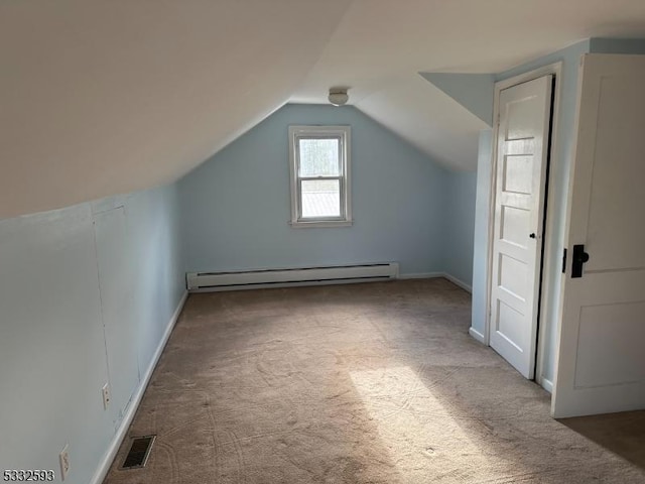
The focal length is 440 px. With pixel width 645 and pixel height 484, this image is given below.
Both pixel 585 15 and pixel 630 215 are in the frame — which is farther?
pixel 630 215

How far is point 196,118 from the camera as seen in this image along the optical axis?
1.88 metres

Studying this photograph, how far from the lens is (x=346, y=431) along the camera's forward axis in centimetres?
236

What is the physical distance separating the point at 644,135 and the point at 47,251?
2.77 meters

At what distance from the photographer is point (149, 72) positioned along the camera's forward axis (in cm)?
104

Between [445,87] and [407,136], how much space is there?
1747mm

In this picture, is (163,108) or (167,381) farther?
(167,381)

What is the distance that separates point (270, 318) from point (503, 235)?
2.20m

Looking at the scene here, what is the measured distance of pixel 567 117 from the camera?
8.07 feet

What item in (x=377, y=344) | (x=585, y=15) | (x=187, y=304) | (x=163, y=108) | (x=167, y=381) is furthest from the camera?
(x=187, y=304)

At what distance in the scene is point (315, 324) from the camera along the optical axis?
157 inches

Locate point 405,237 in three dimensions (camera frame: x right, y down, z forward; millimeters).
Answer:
(1023, -56, 5391)

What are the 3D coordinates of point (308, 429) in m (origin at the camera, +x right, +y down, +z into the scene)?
(-0.07, 1.02, 2.39)

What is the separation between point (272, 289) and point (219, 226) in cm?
96

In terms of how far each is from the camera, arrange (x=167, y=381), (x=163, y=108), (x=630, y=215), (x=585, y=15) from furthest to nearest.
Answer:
(x=167, y=381) > (x=630, y=215) > (x=585, y=15) > (x=163, y=108)

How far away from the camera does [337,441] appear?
7.45ft

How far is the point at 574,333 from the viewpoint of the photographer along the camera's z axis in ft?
7.71

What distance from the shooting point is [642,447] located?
2191mm

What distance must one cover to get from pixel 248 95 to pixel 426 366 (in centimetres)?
217

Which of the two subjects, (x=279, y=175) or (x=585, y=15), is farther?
(x=279, y=175)

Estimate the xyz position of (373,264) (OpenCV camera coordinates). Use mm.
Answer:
(620, 276, 5336)

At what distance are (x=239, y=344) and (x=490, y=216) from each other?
220 cm

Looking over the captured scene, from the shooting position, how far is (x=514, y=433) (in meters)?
2.33
